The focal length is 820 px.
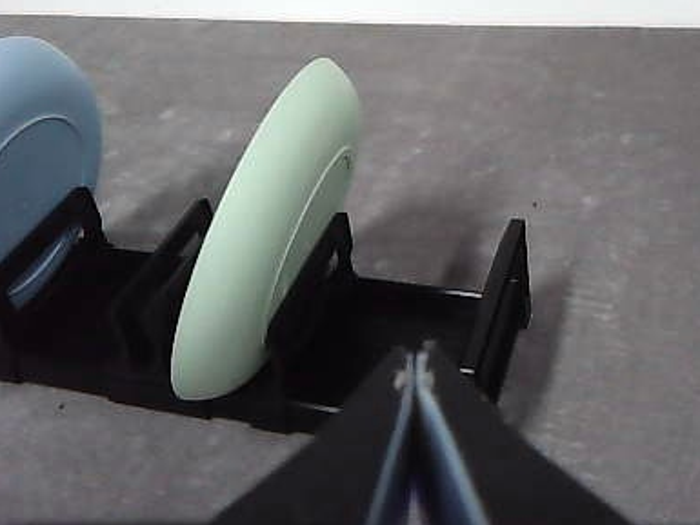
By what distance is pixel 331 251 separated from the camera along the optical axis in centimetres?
49.0

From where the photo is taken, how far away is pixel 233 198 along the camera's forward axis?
0.35 m

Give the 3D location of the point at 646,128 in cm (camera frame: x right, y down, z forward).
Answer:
(23.4, -10.6, 62.9)

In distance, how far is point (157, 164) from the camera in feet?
2.33

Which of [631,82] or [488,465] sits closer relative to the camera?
[488,465]

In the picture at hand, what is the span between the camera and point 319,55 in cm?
81.6

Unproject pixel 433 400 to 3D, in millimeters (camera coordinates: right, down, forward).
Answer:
(11, 18, 109)

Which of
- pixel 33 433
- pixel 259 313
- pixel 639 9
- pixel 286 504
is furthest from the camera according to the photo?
pixel 639 9

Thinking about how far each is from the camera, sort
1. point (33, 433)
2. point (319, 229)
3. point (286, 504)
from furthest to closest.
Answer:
point (33, 433), point (319, 229), point (286, 504)

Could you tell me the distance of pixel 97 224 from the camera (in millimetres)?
587

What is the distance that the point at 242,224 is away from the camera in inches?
14.01

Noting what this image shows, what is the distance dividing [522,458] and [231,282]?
280 millimetres

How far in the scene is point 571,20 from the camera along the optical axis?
2.574 ft

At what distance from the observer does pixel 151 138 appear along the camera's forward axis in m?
0.74

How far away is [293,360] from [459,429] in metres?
0.38

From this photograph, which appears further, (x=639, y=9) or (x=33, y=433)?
(x=639, y=9)

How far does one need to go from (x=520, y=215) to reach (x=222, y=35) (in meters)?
0.46

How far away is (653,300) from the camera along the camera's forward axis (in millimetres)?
496

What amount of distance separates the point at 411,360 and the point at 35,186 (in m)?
0.45

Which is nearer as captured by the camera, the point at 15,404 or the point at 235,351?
the point at 235,351

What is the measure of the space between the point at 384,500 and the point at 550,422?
1.213ft

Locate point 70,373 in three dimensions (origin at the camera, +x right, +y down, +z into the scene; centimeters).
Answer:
(-16.8, 6.6, 51.7)
